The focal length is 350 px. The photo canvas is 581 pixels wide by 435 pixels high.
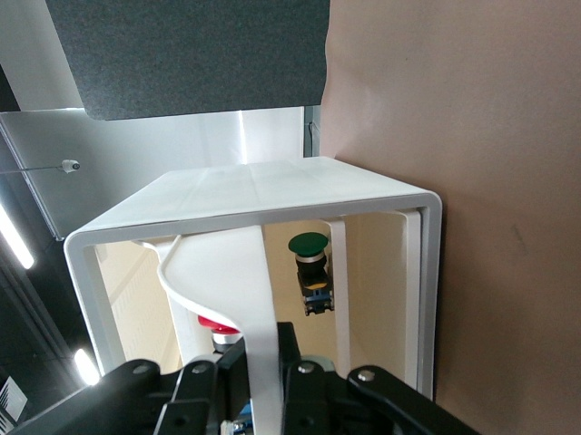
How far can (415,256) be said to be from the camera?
0.308 metres

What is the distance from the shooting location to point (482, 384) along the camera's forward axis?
0.868 ft

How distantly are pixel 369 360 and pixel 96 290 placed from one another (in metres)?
0.320

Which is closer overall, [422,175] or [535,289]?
[535,289]

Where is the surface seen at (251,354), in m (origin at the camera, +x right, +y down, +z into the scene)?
(-0.016, 0.051, 0.134)

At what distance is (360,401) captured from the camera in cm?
10.4

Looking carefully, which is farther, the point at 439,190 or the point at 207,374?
the point at 439,190

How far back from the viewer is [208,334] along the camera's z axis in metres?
0.267

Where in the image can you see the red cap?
(218, 324)

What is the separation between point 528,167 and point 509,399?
0.157 m

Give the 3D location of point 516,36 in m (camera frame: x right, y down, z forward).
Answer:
(0.129, -0.107, 0.201)

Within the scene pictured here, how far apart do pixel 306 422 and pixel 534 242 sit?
18.4cm

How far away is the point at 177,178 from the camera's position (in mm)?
499

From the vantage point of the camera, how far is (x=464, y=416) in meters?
0.293

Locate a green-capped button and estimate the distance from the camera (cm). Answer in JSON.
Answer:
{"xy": [309, 268], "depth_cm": 34.2}

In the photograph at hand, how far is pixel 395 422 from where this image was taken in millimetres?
93

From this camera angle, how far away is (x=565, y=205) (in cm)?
18.1

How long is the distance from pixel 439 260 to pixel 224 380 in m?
0.247

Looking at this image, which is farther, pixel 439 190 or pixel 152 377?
pixel 439 190
